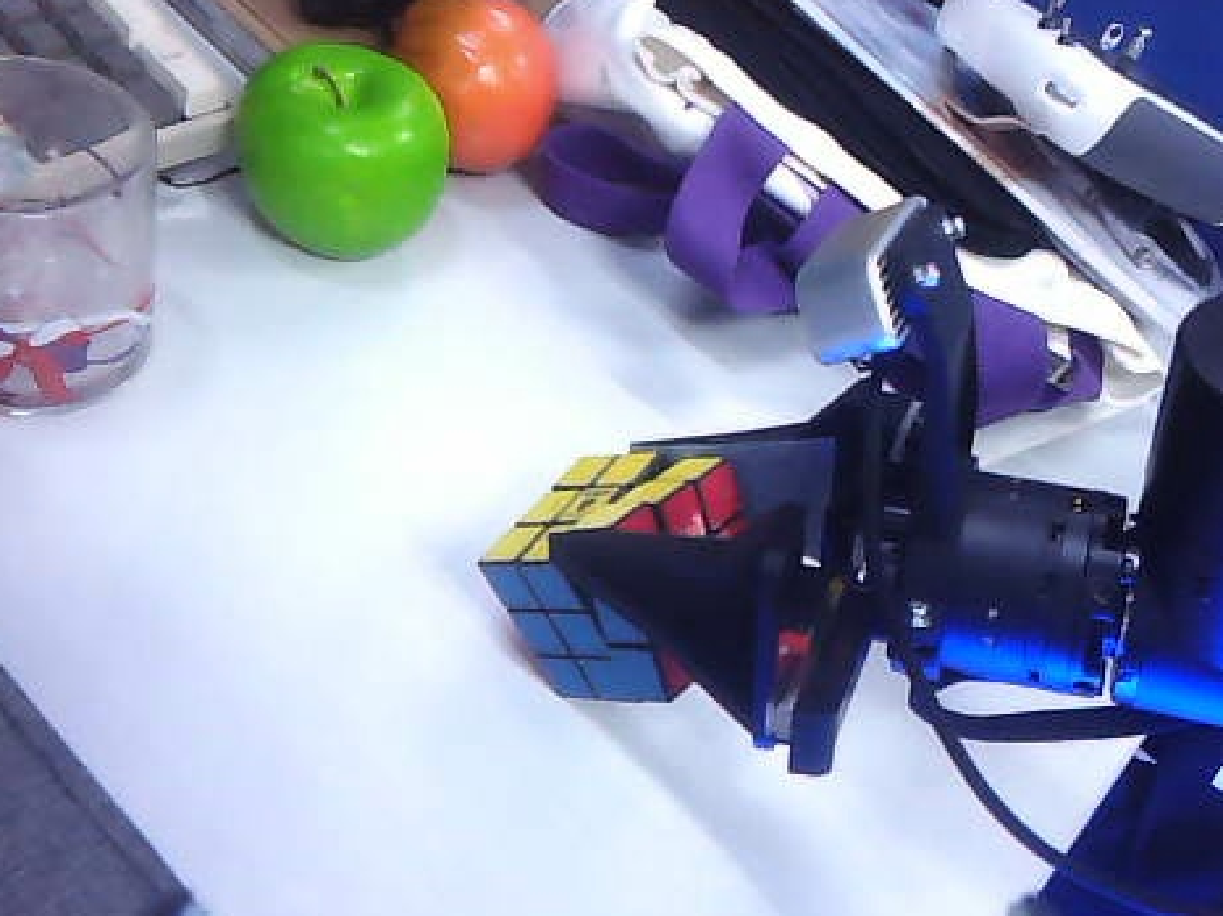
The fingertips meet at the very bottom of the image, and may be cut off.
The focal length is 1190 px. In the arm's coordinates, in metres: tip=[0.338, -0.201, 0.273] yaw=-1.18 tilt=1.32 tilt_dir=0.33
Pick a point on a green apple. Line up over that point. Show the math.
Green apple: at (342, 135)
Spot straight below the gripper: below the image
Error right in the image ≈ -0.099 m
Error up in the image ≈ 0.353 m
Image right, in the arm's axes = (cos(yaw), sin(yaw)) = (cos(-1.18), sin(-1.18)) = (0.381, -0.925)
Image up, in the arm's axes = (-sin(yaw), cos(yaw)) = (0.925, 0.381)
Move = error right × image right + error up × image up = -0.099 × (0.381, -0.925) + 0.353 × (0.925, 0.381) = (0.289, 0.226) m
Goal = tip + move = (0.338, -0.201) + (0.289, 0.226) = (0.627, 0.025) m
Length of the move = √(0.289² + 0.226²) = 0.367 m
Already lined up (within 0.02 m)? 0.367 ≥ 0.02, so no
